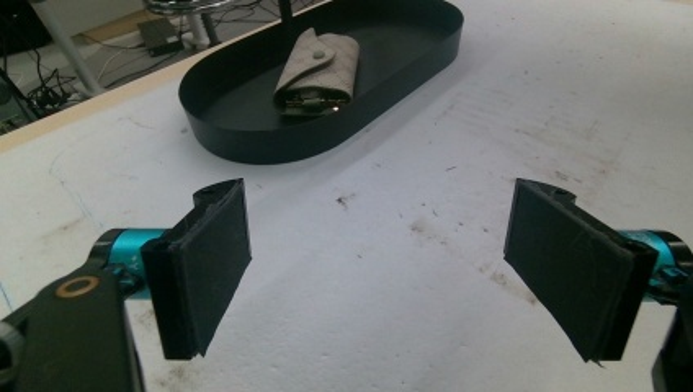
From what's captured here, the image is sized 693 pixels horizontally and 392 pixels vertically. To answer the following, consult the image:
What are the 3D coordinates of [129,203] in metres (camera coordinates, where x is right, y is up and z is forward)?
(-0.142, -0.005, 0.233)

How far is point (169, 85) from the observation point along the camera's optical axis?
0.348 metres

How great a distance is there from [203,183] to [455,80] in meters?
0.238

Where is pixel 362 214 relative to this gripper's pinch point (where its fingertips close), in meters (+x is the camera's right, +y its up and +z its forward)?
(0.000, -0.005, 0.103)

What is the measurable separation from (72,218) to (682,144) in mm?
414

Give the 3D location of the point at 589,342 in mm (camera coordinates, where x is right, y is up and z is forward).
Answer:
(51, -31, 74)

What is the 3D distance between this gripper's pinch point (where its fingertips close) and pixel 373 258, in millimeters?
85

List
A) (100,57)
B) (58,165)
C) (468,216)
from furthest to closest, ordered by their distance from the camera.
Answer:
(100,57)
(58,165)
(468,216)

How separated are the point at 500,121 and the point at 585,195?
0.289ft

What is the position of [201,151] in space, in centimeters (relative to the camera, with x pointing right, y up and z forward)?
(-10.9, 3.3, 26.8)

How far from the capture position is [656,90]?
29.5 cm

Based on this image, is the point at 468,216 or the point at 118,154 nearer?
the point at 468,216

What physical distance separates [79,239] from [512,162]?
282 millimetres

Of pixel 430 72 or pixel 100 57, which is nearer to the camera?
pixel 430 72

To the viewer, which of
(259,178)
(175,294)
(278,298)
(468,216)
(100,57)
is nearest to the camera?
(175,294)

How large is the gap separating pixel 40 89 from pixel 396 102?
6.117ft

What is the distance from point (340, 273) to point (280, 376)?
0.188 ft

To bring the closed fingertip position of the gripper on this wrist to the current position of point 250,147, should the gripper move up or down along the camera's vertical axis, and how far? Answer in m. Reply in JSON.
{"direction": "up", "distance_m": 0.039}

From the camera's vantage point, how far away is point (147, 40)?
1.914m

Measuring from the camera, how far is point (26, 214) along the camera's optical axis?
0.230m

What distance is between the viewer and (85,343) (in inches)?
1.97

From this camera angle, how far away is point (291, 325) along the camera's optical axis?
17.0 centimetres

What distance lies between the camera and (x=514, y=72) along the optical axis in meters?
0.334

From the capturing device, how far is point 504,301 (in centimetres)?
17.2

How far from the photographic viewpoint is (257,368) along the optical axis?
157 millimetres

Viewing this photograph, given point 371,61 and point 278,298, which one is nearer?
point 278,298

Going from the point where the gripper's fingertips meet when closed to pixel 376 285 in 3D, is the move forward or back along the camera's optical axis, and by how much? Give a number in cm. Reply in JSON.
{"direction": "forward", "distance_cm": 6.9}
